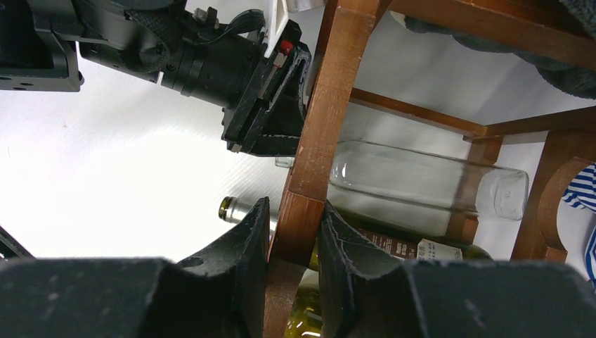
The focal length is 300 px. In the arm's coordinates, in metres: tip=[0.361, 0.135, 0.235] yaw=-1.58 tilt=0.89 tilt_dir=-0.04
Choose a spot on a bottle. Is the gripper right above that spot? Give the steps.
Bottle: pixel (396, 174)
Going straight down, the gripper lands at: (293, 204)
Gap right in the picture: about 0.130 m
Gap up in the picture: about 0.012 m
Picture right, in the arm's axes = (cos(yaw), sin(yaw)) = (cos(-1.58), sin(-1.58)) = (-0.009, -1.000)
Picture up, in the arm's axes = (-sin(yaw), cos(yaw)) = (1.000, -0.009)
Move = gap right * picture right + gap up * picture up = 0.130 * (-0.009, -1.000) + 0.012 * (1.000, -0.009) = (0.011, -0.130) m
Target = tip + move = (0.361, 0.135) + (0.011, -0.130) = (0.372, 0.005) m
Distance to move = sqrt(0.011^2 + (-0.130)^2) = 0.130 m
Lined up (within 0.02 m)? 0.130 >= 0.02, so no
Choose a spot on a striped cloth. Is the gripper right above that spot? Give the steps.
Striped cloth: pixel (580, 193)
Going straight down, the gripper lands at: (293, 204)
Gap right in the picture: about 0.349 m
Gap up in the picture: about -0.011 m (measured in the arm's xy plane; from this camera angle, the point appears above the landing spot)
Picture right, in the arm's axes = (cos(yaw), sin(yaw)) = (cos(-1.58), sin(-1.58)) = (-0.009, -1.000)
Picture up, in the arm's axes = (-sin(yaw), cos(yaw)) = (1.000, -0.009)
Move = gap right * picture right + gap up * picture up = 0.349 * (-0.009, -1.000) + (-0.011) * (1.000, -0.009) = (-0.014, -0.349) m
Target = tip + move = (0.361, 0.135) + (-0.014, -0.349) = (0.347, -0.214) m
Distance to move = sqrt((-0.014)^2 + (-0.349)^2) = 0.349 m
Lined up (within 0.02 m)? 0.349 >= 0.02, so no
